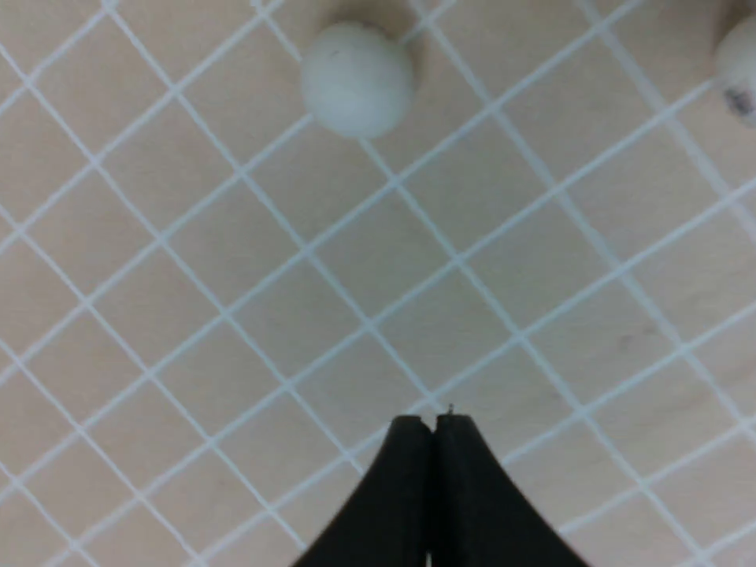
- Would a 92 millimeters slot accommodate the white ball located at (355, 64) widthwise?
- Yes
